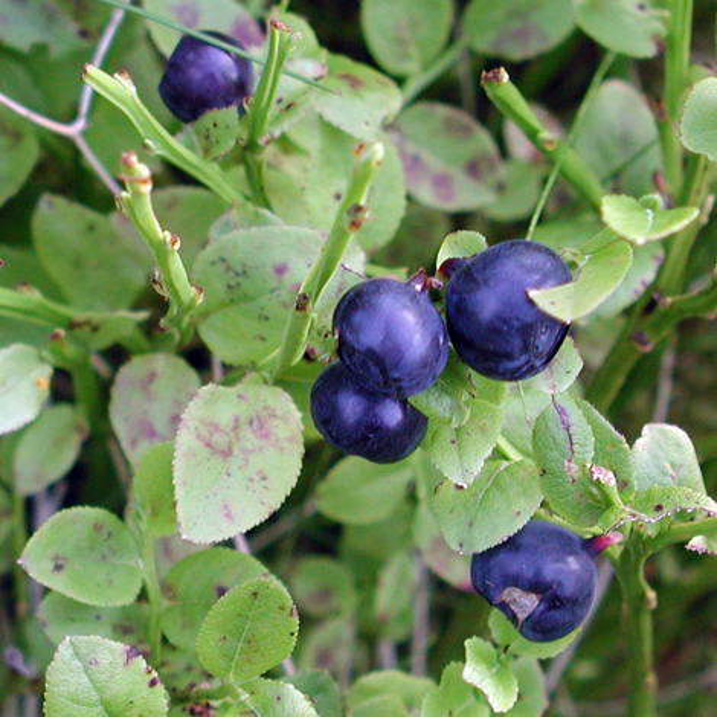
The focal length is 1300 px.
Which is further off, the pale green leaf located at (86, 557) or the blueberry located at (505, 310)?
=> The farther one is the pale green leaf.
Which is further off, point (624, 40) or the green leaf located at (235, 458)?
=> The farther one is point (624, 40).
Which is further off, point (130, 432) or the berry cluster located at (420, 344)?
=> The farther one is point (130, 432).
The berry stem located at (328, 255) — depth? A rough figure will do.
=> The depth is 0.08m.
